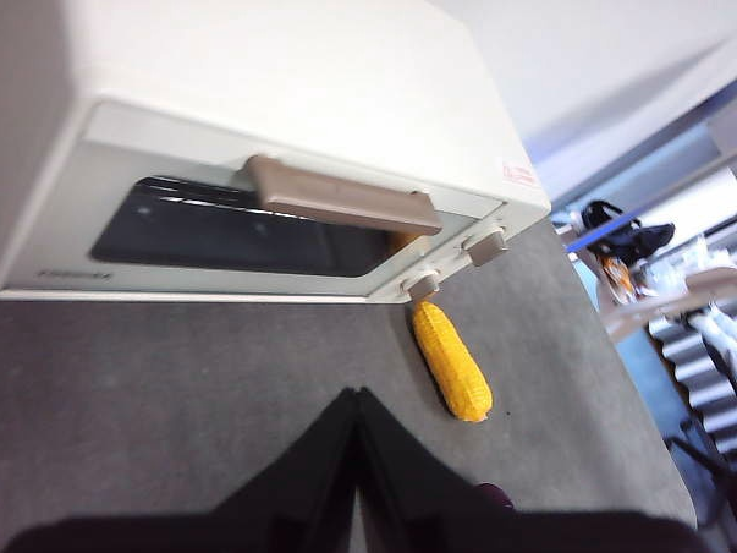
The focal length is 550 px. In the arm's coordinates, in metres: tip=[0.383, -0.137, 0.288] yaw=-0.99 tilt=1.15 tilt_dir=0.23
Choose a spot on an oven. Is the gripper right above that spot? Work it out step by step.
Oven: pixel (260, 122)
Spot straight below the gripper: below the image
Gap right in the image ≈ -0.012 m
Gap up in the image ≈ 0.172 m
Image right, in the arm's axes = (cos(yaw), sin(yaw)) = (cos(-0.99), sin(-0.99)) = (0.549, -0.836)
Image up, in the arm's axes = (-sin(yaw), cos(yaw)) = (0.836, 0.549)
Move = gap right × image right + gap up × image up = -0.012 × (0.549, -0.836) + 0.172 × (0.836, 0.549) = (0.137, 0.104) m
Goal = tip + move = (0.383, -0.137) + (0.137, 0.104) = (0.520, -0.033) m
Length of the move = √(0.137² + 0.104²) = 0.172 m
Lined up (within 0.02 m)? 0.172 ≥ 0.02, so no
